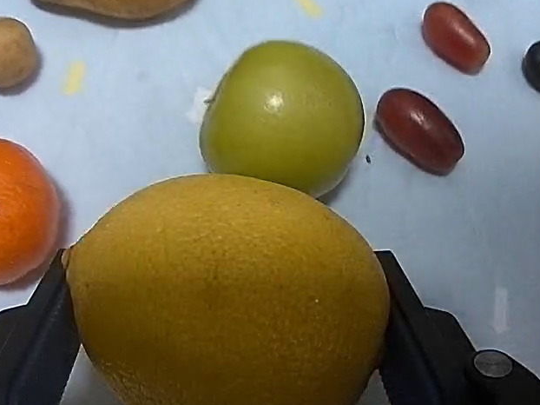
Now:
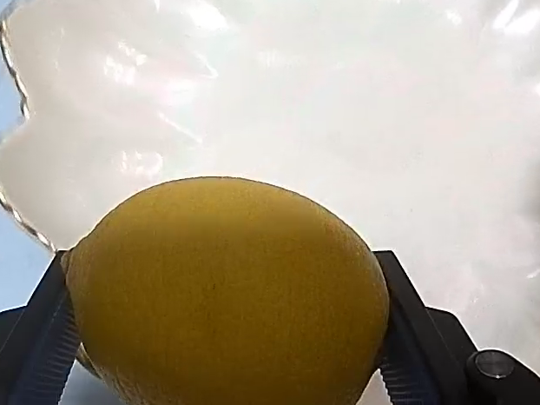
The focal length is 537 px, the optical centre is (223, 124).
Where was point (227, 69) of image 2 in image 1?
out of view
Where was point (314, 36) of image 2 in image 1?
out of view
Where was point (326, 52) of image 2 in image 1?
out of view
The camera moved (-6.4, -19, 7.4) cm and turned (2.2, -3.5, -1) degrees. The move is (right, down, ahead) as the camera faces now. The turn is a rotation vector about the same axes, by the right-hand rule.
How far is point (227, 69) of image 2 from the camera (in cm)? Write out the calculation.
Match in image 1: out of view, so can't triangulate
Depth: about 24.4 cm
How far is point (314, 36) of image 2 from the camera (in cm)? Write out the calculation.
Match in image 1: out of view, so can't triangulate
Depth: about 25.1 cm
